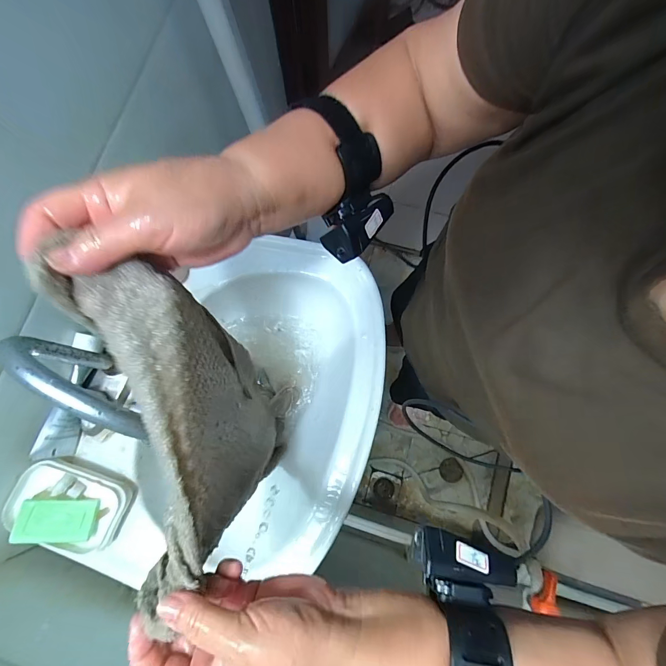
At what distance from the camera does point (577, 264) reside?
0.591 ft

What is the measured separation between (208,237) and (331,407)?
0.372 metres

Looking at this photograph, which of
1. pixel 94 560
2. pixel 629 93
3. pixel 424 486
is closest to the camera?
pixel 629 93

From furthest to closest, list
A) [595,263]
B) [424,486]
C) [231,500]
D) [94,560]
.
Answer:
[424,486] → [94,560] → [231,500] → [595,263]

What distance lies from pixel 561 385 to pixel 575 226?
8.6cm

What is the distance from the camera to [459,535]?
3.885 feet

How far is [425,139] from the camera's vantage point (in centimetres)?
28.1

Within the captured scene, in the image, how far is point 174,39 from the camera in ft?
1.689

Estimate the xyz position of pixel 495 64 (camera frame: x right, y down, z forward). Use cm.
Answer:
(9.8, -16.2, 21.4)

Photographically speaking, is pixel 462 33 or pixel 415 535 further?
pixel 415 535

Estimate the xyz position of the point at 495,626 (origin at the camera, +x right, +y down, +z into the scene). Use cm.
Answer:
(9.9, 17.9, 21.6)

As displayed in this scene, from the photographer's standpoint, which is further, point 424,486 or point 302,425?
point 424,486

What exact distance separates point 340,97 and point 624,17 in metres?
0.160

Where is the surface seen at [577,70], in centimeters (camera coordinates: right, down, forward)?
(11.0, -11.8, 16.0)

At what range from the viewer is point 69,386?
0.813ft

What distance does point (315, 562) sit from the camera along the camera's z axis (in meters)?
0.432

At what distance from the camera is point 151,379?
0.207 meters

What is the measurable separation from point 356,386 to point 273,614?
0.324 meters

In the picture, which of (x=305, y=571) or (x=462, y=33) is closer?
(x=462, y=33)

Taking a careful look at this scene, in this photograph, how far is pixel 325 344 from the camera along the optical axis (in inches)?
21.97

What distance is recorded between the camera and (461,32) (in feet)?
0.715

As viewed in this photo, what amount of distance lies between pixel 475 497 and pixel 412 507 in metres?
0.208

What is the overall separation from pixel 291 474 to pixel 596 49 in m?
0.511
